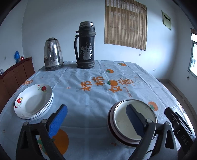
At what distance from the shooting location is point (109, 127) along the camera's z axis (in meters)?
0.123

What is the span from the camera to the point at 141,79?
419mm

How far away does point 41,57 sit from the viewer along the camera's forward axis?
1.621 metres

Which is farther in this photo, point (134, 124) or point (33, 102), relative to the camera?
point (33, 102)

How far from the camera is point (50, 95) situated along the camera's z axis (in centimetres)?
21.1

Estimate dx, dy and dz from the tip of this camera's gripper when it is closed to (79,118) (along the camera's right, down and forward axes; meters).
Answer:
(-0.049, 0.065, 0.069)

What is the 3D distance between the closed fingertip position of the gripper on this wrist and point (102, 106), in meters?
0.119

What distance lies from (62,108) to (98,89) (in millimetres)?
225

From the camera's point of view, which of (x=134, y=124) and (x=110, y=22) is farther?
(x=110, y=22)

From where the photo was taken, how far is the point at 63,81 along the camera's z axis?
0.370 m

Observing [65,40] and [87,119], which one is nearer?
[87,119]

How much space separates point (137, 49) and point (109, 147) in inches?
84.10

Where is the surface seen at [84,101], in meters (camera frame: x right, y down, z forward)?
(-0.040, 0.062, 0.257)

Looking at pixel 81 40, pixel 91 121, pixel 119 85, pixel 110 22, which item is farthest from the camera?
pixel 110 22

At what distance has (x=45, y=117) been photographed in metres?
0.182

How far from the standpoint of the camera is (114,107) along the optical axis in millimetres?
156

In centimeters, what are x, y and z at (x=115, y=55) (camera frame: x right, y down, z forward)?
(48.5, -71.7, 173.9)

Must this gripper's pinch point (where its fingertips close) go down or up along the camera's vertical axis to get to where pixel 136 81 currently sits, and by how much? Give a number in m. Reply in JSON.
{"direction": "up", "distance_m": 0.047}

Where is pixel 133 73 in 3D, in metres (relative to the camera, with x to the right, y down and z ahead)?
(0.268, -0.081, 0.498)

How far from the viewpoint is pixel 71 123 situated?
18.1 centimetres

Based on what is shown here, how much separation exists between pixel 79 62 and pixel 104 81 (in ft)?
0.830

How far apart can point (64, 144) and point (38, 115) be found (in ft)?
0.339

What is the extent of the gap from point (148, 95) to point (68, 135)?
35.7 centimetres

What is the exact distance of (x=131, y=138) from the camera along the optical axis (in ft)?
0.294

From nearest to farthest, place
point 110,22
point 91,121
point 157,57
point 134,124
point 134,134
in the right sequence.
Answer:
point 134,124, point 134,134, point 91,121, point 110,22, point 157,57

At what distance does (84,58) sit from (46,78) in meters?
0.278

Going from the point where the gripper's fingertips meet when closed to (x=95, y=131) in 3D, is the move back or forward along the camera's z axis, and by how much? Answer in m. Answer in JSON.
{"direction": "forward", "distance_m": 0.038}
